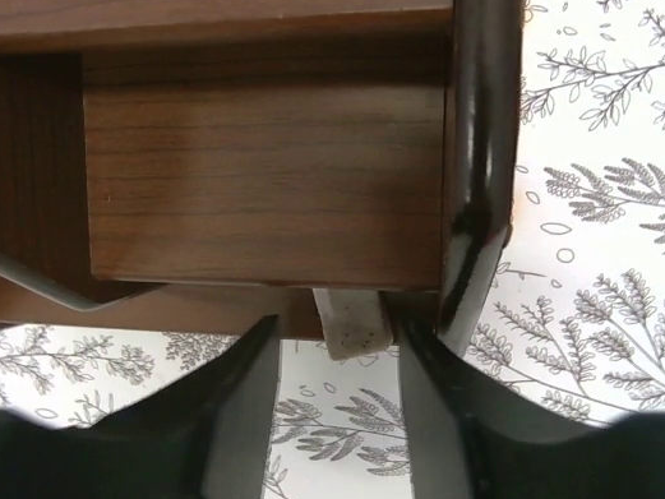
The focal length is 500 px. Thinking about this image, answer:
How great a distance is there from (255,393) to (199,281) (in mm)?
42

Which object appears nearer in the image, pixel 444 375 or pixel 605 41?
pixel 444 375

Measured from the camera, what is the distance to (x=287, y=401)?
0.712 feet

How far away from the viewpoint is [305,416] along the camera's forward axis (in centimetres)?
21.6

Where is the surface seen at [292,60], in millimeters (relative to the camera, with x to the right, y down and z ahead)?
(-9, -43, 116)

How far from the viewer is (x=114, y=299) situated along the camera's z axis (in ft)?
0.467

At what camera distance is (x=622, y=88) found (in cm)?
18.9

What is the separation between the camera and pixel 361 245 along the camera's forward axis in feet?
0.393

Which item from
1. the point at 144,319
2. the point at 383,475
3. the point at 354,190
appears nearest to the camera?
the point at 354,190

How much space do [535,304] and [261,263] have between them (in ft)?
0.402

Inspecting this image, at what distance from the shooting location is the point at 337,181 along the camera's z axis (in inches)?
4.69

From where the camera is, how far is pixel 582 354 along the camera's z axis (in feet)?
0.638

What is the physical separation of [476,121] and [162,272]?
93 millimetres

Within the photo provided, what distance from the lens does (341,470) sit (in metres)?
0.213

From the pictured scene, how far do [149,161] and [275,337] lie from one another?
55 millimetres

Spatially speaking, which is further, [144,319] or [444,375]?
[144,319]

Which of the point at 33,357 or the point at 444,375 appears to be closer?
the point at 444,375

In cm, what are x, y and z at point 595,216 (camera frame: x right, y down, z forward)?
(10.2, -1.3, 19.2)

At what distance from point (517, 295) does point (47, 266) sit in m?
0.163

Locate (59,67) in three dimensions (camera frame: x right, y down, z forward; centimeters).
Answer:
(-6.5, -4.3, 12.0)

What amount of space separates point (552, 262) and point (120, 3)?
0.562ft

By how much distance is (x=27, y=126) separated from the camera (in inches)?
4.38

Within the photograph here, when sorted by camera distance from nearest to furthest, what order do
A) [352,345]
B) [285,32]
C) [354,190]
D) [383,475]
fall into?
[285,32]
[354,190]
[352,345]
[383,475]
